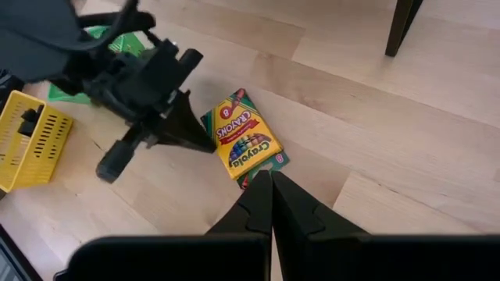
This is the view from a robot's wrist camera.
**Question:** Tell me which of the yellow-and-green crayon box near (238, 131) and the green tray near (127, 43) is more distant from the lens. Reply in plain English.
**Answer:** When the yellow-and-green crayon box near (238, 131) and the green tray near (127, 43) are compared by camera distance, the farther is the green tray.

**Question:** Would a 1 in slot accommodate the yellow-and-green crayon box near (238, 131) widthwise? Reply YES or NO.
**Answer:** NO.

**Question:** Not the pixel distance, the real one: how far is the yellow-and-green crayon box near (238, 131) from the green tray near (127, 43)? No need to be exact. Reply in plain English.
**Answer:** Between the yellow-and-green crayon box near (238, 131) and the green tray near (127, 43), the distance is 24 cm.

